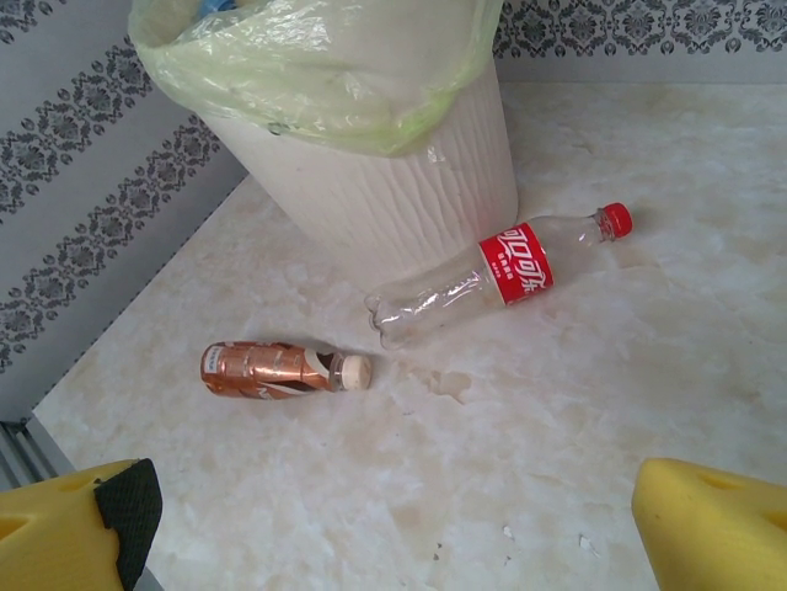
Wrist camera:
Input: Would nudging the brown bottle located at <239, 369> leftward in the camera's view give it more room from the red label located at <514, 255>?
Output: Yes
Input: Measured horizontally, which side edge of the photo is a shorter distance from the red label located at <514, 255>: right or left?
Output: Right
Input: Measured horizontally, which side edge of the photo is a longer distance from the brown bottle located at <239, 369>: right or left?
Output: Right
Input: Trimming the picture strip by strip from its top, does the brown bottle located at <239, 369> survive longer than the red label located at <514, 255>?
Output: Yes
